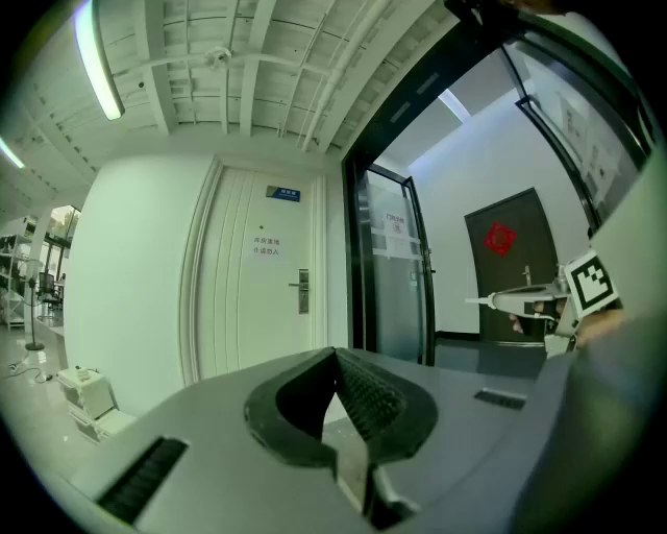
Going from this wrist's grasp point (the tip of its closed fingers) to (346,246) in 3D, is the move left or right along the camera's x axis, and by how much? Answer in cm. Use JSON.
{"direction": "right", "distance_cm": 8.4}

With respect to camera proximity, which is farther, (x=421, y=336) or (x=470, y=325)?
(x=470, y=325)

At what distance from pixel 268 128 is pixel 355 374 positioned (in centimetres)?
232.6

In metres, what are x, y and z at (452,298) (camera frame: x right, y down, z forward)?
(3.014, 0.797, 3.504)

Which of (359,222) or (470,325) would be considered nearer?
(359,222)

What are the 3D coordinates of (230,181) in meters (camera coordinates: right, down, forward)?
(-0.921, -0.752, 1.116)

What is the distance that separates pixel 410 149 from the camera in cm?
367.1

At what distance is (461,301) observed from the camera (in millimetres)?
3321

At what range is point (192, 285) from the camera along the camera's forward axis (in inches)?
31.93

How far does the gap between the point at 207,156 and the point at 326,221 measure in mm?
1289

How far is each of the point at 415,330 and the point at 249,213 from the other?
184.4 centimetres

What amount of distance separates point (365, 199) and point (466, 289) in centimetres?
360.2

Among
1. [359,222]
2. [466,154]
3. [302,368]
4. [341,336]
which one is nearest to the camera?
[302,368]

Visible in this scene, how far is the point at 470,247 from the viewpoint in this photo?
10.302 feet

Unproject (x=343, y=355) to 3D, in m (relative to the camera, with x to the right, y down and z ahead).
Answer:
(0.004, 0.057, 0.094)

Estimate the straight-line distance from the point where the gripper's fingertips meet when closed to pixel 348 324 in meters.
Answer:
1.221

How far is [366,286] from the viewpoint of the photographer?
1218 millimetres

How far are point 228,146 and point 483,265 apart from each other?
5053 mm

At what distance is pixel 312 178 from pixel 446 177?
4.163 metres

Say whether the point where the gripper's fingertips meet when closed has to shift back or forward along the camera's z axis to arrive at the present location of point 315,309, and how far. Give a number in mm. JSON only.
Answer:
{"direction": "forward", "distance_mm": 1055}

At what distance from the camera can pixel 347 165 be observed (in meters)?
1.643

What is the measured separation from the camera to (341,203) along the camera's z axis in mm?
1578

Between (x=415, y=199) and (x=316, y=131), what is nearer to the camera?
(x=316, y=131)

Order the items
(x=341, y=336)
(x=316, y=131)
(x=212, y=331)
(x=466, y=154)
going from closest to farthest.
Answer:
(x=212, y=331) < (x=341, y=336) < (x=316, y=131) < (x=466, y=154)

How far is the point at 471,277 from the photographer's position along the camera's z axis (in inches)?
122.94

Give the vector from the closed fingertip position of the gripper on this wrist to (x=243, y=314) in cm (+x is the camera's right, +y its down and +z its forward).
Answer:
(-64.0, 26.1, 84.2)

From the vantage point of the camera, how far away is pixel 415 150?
12.036 feet
